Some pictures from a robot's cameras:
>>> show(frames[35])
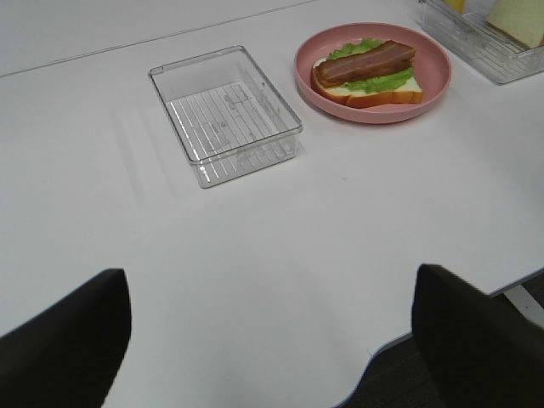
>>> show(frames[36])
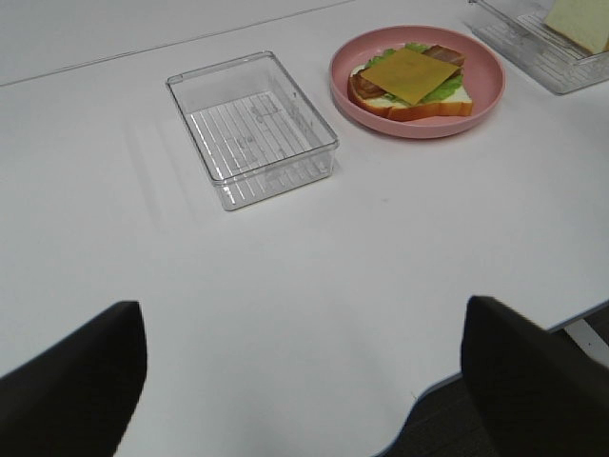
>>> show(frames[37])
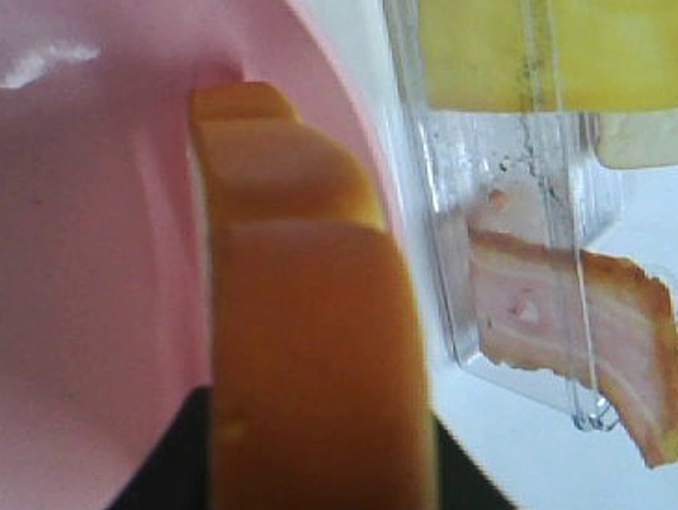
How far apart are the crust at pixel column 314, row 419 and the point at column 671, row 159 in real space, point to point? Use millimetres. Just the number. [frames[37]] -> 279
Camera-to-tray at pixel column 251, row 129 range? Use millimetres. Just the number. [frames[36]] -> 555
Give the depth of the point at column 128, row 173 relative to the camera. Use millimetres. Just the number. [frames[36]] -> 512
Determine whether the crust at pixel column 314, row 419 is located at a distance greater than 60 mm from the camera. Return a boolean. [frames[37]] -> true
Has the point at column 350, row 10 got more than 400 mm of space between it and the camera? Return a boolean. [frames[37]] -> false
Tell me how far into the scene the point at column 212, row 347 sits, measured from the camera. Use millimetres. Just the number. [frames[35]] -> 355
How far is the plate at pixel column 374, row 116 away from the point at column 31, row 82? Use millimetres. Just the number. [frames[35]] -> 489
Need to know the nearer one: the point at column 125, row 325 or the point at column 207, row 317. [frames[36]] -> point at column 125, row 325
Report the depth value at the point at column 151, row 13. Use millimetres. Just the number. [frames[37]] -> 174
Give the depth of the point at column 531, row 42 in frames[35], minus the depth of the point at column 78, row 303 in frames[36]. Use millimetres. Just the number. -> 204
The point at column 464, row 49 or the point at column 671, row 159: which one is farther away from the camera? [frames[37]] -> point at column 671, row 159
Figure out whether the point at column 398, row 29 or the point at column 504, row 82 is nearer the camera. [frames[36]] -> point at column 504, row 82
